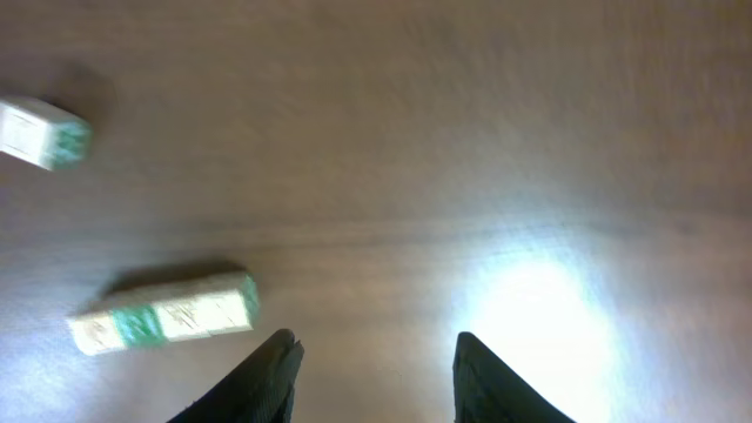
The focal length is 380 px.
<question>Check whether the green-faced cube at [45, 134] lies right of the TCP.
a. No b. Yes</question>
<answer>a</answer>
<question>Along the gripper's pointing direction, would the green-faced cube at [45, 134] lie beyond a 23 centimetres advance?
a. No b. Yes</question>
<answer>a</answer>
